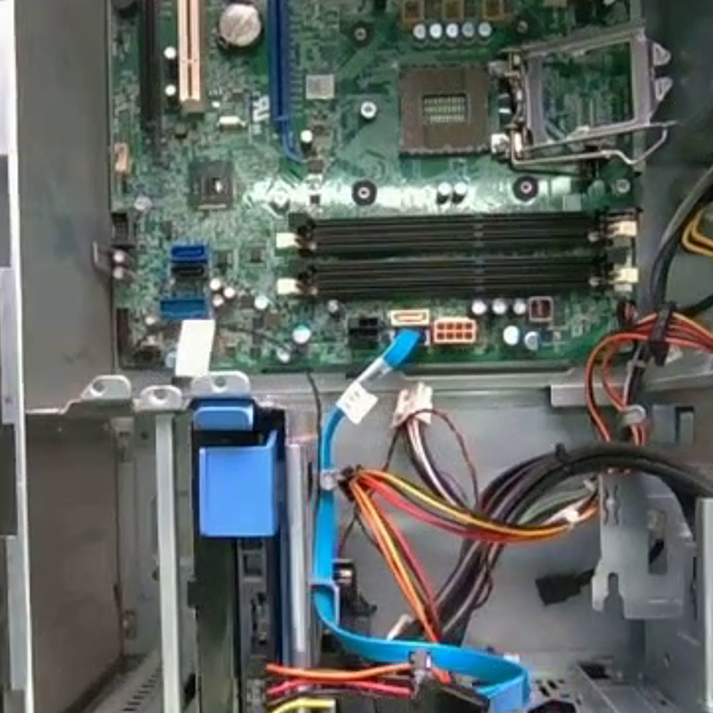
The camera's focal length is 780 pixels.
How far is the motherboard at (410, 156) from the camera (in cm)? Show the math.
Actual size: about 24.2 cm
Edge pixels: (113, 156), (638, 156)
Apparent size = 638 - 113 = 525 px
Depth = focal length * actual size / apparent size = 780 * 24.2 / 525 = 36.0 cm
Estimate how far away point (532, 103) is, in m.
0.354
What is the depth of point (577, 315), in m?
0.362
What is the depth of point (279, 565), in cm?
24.0
